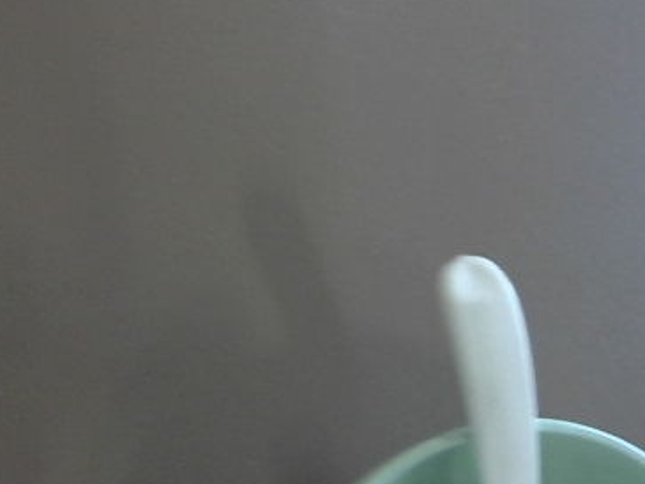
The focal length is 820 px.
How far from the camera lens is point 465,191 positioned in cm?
25.7

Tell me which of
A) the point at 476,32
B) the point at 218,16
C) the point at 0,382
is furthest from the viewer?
the point at 476,32

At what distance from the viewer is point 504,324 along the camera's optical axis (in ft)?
0.826

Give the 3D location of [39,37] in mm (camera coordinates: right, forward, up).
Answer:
(-77, 233, 56)

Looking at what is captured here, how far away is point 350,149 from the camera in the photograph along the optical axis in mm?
249

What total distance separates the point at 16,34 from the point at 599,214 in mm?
185

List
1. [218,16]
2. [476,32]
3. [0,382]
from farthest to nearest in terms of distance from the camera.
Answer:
[476,32], [218,16], [0,382]

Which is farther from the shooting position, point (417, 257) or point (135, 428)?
point (417, 257)

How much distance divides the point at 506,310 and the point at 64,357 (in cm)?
12.7

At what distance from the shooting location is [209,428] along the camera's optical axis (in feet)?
0.749

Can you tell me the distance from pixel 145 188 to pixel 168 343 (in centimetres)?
4.3

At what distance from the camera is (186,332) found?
0.231 metres

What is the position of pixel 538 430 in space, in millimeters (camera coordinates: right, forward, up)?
(59, 223, -52)

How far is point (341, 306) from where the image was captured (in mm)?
242

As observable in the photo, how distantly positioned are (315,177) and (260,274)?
3.3 cm

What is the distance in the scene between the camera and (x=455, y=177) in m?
0.256

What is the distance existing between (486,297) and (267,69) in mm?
96

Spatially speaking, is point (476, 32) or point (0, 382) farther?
point (476, 32)

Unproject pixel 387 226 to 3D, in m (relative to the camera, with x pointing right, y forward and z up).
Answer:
(0.020, 0.248, 0.005)

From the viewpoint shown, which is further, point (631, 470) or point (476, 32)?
point (476, 32)

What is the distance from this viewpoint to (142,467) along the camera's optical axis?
0.732 feet

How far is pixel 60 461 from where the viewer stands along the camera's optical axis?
219mm

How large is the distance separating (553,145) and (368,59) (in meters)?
0.069
